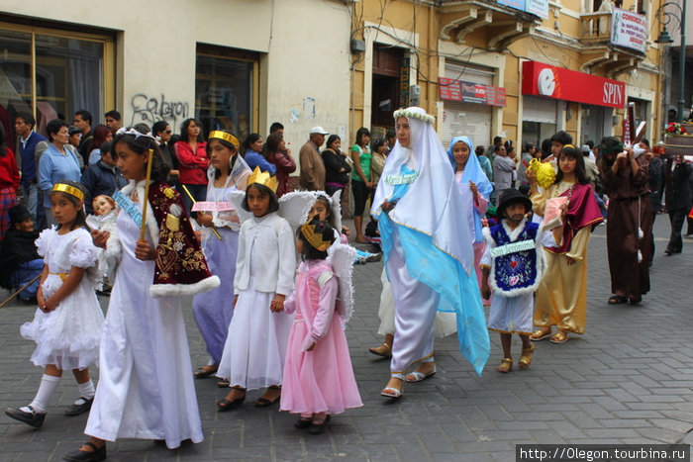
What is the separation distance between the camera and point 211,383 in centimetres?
546

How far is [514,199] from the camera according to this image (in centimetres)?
593

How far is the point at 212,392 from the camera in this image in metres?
5.25

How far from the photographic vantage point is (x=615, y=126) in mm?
26688

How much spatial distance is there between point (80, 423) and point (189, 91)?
9126mm

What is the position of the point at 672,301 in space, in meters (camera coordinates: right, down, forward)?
(4.06, 0.87, 9.05)

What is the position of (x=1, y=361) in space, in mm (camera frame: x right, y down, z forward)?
(-2777, 1052, 5855)

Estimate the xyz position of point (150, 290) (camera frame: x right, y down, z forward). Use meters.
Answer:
(-1.06, 0.32, 3.93)

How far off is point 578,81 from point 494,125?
482 cm

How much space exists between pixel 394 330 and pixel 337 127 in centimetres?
1011

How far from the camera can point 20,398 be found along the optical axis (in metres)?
5.02

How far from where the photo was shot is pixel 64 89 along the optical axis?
37.5 feet

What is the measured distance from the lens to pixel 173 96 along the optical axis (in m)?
12.6

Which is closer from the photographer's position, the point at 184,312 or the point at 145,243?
the point at 145,243

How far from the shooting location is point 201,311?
17.6 feet

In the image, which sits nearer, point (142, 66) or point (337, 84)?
point (142, 66)

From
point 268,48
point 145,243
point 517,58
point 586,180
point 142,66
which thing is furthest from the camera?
point 517,58

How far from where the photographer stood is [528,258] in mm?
5957

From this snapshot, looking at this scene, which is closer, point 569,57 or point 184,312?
point 184,312

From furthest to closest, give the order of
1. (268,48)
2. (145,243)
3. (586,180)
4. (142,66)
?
(268,48)
(142,66)
(586,180)
(145,243)

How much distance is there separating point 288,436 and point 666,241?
13.2 m

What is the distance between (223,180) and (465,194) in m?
2.28

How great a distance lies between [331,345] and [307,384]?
11.1 inches
